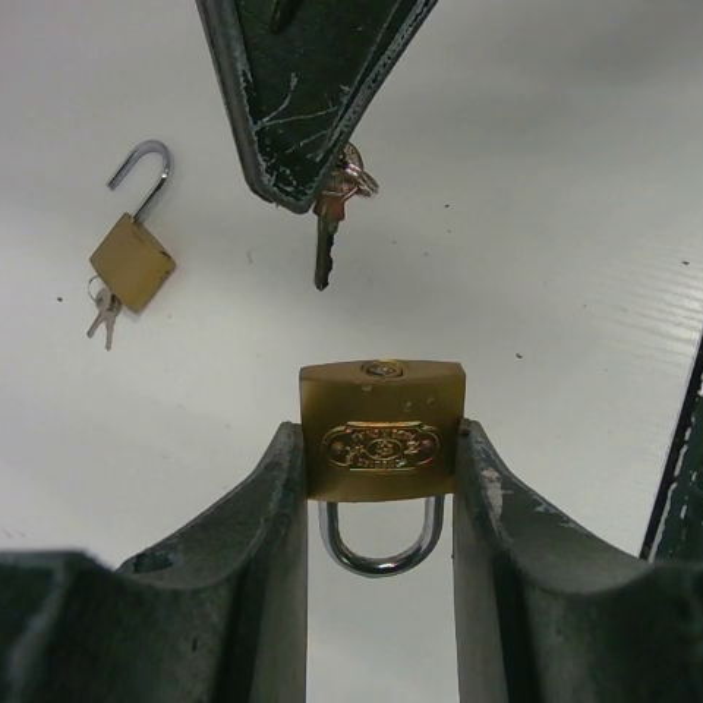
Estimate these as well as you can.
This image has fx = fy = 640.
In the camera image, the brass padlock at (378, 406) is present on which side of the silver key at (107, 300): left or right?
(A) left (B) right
(B)
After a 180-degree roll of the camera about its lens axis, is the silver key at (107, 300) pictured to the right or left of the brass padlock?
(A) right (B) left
(A)
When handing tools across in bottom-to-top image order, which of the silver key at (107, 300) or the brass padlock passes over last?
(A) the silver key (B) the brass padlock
(A)
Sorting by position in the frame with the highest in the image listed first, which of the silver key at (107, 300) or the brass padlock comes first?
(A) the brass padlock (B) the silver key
(B)
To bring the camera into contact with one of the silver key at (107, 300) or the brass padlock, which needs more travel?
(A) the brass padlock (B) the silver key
(B)
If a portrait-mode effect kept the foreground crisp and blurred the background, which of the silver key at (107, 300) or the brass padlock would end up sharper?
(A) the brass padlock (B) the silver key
(A)
